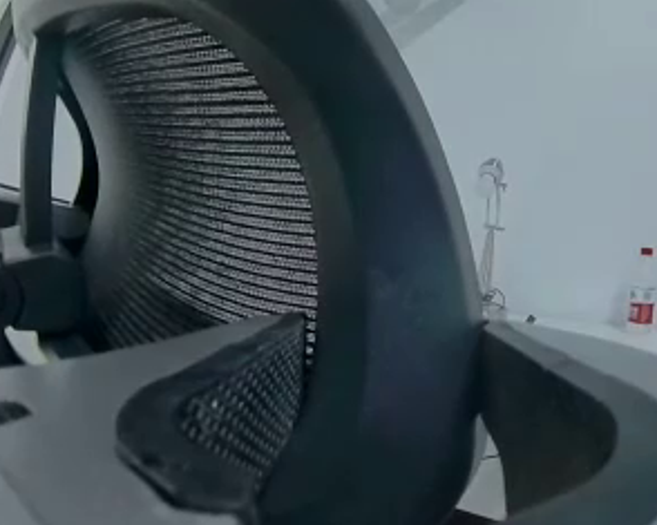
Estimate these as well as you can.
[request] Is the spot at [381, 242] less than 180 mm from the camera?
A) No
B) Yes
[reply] B
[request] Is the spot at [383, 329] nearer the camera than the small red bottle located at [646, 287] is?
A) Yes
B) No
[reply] A
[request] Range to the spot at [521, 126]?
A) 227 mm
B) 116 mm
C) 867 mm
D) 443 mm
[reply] C
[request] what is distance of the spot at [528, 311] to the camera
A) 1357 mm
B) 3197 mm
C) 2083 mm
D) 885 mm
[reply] D
